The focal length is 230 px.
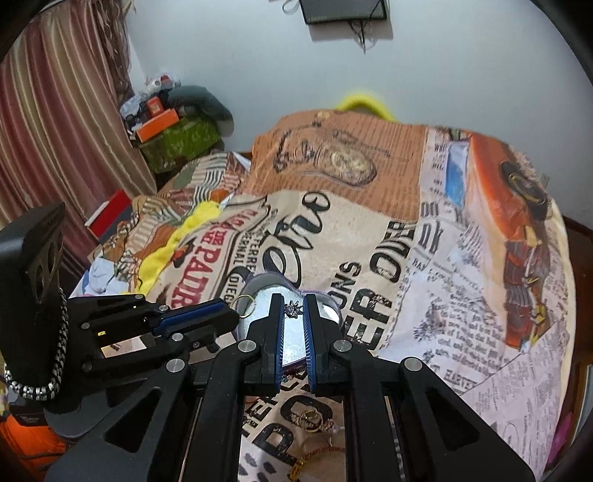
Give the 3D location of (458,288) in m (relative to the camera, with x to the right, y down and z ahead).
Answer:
(0.202, 0.051, 0.214)

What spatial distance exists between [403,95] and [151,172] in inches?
70.13

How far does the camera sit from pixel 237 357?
7.3 centimetres

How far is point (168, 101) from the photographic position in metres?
1.072

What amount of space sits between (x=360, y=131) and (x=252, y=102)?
1080mm

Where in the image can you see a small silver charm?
(293, 308)

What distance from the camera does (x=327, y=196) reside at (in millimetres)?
337

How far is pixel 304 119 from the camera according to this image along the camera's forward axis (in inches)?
21.01

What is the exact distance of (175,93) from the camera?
1.078 metres

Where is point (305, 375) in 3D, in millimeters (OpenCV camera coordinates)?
(16, 123, 191)

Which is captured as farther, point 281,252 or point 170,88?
point 170,88

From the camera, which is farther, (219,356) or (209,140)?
(209,140)

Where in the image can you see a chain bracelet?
(48, 385)

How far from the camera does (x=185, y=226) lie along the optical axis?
52.6 cm

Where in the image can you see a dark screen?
(343, 11)

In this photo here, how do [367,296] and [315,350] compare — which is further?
[367,296]

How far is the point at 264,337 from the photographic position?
8.6cm

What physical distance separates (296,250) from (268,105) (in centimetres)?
133.0

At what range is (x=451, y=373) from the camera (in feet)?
0.459

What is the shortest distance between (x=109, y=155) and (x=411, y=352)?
193.2 cm
